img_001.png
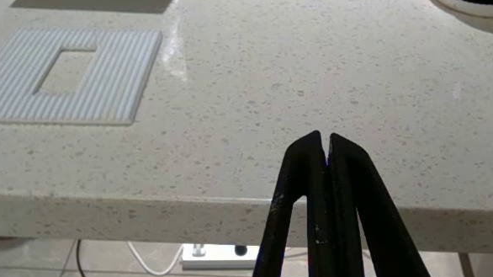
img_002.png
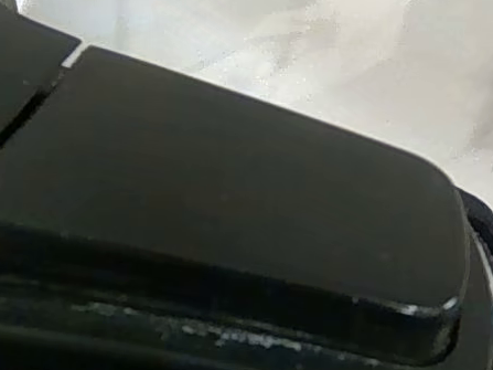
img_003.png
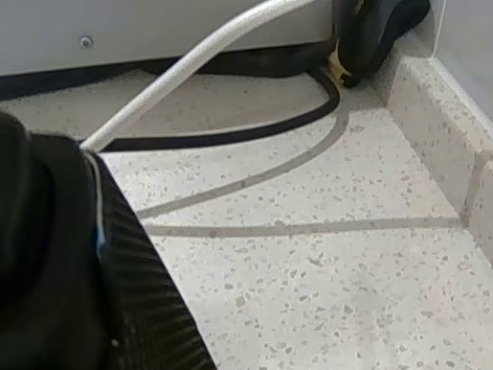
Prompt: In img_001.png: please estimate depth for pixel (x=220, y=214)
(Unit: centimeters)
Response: about 33.0 cm

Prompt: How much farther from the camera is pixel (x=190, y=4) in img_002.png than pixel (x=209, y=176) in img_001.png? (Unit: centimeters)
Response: 10.9 cm

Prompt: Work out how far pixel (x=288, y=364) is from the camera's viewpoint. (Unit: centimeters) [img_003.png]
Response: about 25.7 cm

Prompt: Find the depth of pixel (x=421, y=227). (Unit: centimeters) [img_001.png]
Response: about 32.5 cm

